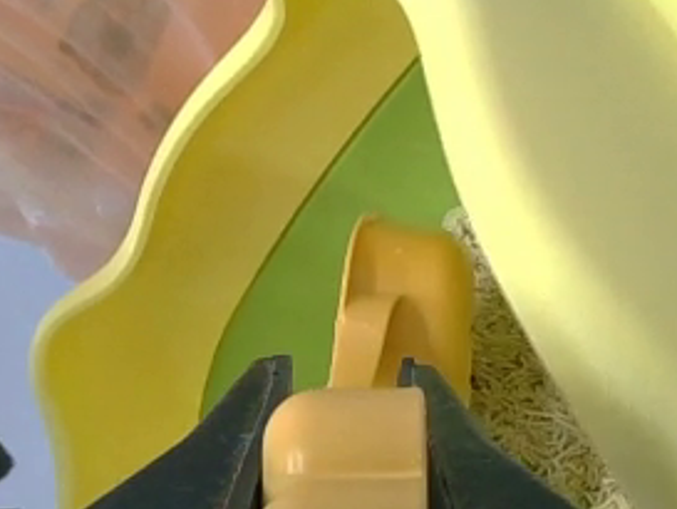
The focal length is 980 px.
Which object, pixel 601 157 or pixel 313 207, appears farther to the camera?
pixel 313 207

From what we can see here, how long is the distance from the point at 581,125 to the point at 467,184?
0.025 metres

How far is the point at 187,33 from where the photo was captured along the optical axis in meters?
0.320

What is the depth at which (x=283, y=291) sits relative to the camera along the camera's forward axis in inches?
15.64

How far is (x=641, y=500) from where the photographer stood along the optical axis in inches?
5.57

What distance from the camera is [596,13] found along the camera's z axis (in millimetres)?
222

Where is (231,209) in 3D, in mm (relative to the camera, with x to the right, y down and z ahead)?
(-38, -16, 353)

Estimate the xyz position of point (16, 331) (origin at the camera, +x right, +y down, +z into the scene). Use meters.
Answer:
(-0.293, 0.070, 0.890)

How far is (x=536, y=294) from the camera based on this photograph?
156mm

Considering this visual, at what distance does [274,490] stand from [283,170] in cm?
24.6

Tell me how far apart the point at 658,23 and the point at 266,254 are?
198 mm

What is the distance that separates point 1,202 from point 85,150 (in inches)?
1.68

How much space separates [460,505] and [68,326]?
0.285 m

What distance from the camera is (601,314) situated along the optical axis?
15.1 centimetres

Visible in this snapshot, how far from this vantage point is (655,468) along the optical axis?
5.57 inches

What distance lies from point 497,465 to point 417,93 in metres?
0.241

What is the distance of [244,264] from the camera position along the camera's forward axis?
0.385m

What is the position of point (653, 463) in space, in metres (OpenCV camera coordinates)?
(0.046, 0.031, 0.142)

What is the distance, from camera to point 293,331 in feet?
1.336

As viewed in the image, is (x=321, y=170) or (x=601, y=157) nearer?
(x=601, y=157)
